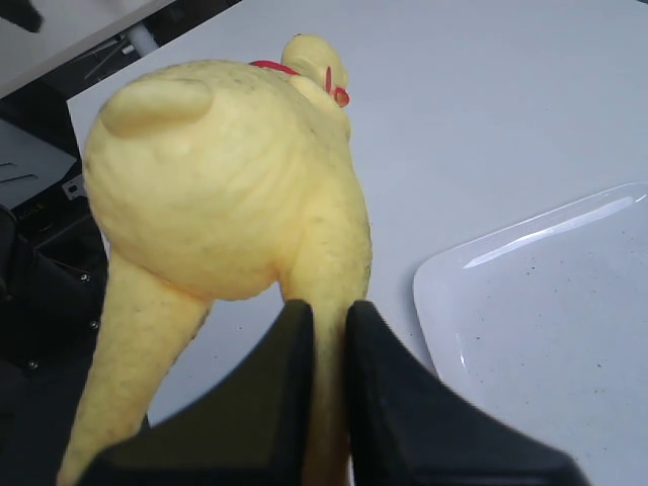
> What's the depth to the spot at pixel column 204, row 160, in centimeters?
11.3
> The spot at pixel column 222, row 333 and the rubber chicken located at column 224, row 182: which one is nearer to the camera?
rubber chicken located at column 224, row 182
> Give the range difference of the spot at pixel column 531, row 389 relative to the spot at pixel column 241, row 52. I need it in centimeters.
-44.5
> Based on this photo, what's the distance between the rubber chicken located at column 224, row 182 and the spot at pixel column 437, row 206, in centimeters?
41.0
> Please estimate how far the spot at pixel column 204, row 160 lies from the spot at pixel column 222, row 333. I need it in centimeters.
40.2
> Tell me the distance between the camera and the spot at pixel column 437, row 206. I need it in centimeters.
50.0
